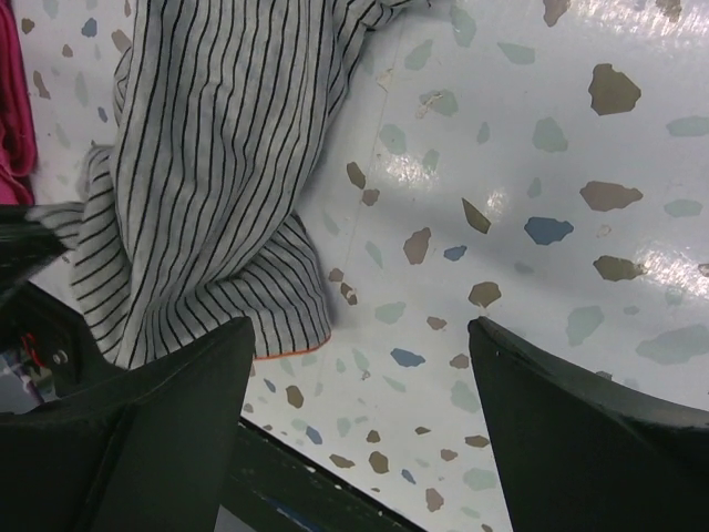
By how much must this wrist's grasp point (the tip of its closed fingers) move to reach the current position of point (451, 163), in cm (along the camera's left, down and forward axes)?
(-4.0, -6.6, 4.3)

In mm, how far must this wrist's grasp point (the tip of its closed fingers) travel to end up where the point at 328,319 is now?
100

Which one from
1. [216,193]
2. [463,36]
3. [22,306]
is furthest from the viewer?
[22,306]

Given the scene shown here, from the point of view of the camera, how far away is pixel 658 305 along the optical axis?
0.577 feet

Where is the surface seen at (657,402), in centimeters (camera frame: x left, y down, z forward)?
(-5.3, 2.3, 7.7)

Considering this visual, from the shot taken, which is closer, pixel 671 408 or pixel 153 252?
pixel 671 408

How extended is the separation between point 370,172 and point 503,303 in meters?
0.09

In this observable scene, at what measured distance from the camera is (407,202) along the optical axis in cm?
20.8

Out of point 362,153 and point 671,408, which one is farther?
point 362,153

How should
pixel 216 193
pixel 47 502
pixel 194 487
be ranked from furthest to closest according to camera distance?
pixel 216 193
pixel 194 487
pixel 47 502

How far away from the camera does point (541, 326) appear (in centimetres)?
20.1

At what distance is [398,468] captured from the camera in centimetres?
27.8

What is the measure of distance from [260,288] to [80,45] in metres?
0.20

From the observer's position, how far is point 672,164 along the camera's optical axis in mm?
157

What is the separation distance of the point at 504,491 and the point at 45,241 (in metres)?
0.19

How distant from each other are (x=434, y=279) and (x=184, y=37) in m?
0.16

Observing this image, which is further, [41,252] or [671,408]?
[41,252]

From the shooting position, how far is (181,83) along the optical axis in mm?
191

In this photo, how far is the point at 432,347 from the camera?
9.15 inches

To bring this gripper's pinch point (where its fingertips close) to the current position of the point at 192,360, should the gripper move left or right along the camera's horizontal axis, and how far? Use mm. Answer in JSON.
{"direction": "left", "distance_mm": 38}

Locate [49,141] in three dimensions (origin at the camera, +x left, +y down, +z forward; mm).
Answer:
(230, -96, 315)

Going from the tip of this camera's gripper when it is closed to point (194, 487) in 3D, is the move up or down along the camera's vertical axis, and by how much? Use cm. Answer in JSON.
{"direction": "down", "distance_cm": 3.1}

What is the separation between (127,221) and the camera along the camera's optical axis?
0.18 metres

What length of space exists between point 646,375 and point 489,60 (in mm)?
149

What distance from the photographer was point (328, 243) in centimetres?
23.7

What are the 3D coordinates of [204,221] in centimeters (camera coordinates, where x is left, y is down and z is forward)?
(7.3, -2.4, 20.1)

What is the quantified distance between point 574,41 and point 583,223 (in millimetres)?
68
